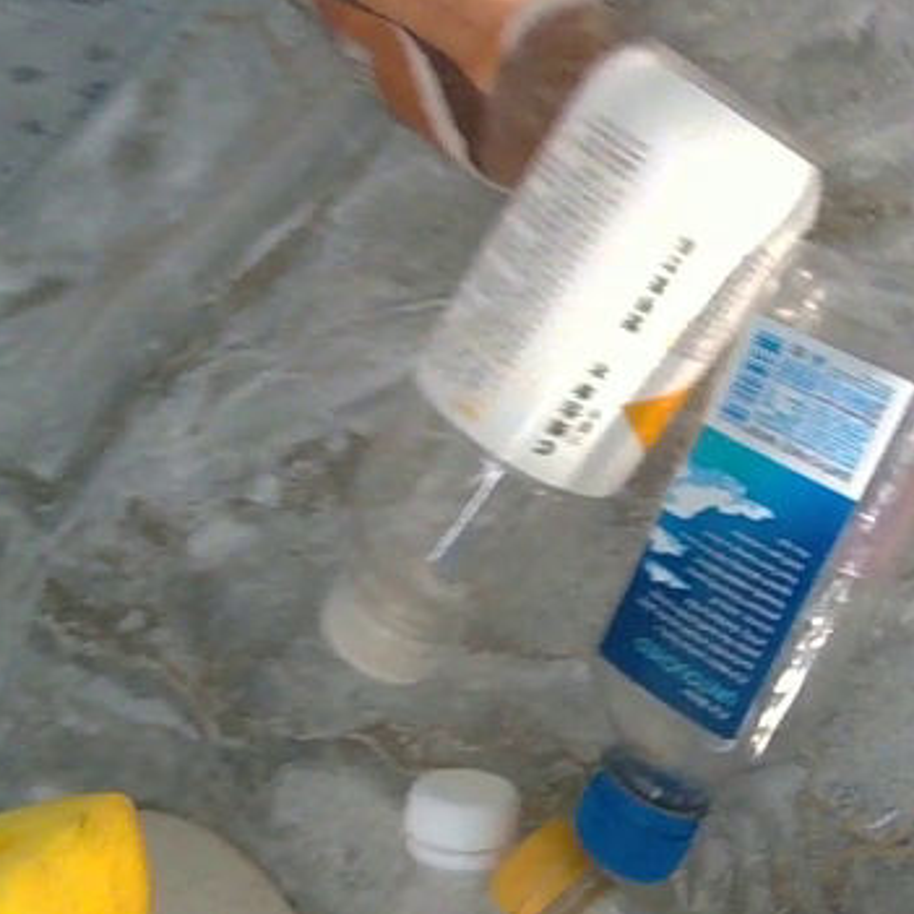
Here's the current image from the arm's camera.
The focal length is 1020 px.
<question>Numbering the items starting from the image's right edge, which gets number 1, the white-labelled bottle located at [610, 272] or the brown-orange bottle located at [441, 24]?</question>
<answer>the white-labelled bottle</answer>
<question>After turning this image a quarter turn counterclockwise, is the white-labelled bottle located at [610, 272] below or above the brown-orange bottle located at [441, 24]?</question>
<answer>above</answer>
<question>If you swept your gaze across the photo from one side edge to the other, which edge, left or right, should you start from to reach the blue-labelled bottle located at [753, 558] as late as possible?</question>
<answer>left</answer>
